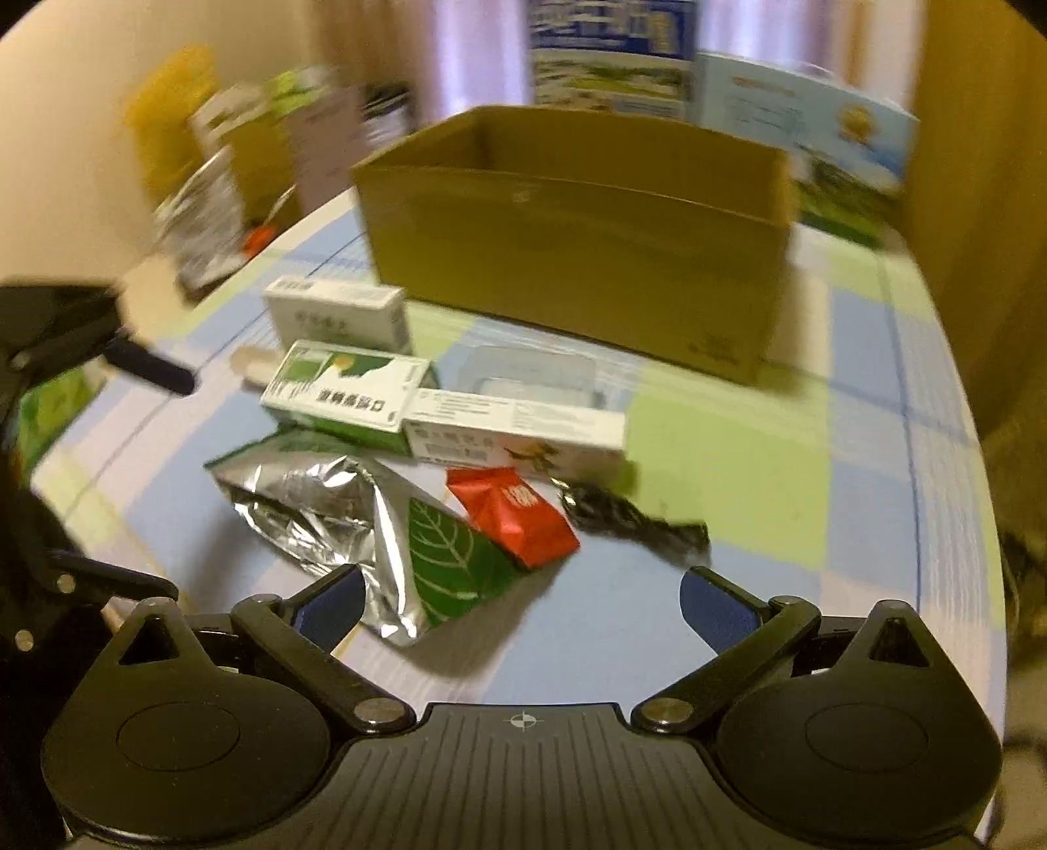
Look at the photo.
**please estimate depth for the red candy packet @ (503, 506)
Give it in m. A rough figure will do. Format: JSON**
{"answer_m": 0.25}

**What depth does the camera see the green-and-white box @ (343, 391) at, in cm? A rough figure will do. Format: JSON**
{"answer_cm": 30}

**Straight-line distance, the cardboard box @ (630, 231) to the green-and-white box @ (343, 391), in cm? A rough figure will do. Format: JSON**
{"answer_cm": 21}

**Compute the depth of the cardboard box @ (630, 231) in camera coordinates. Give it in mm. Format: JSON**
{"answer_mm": 287}

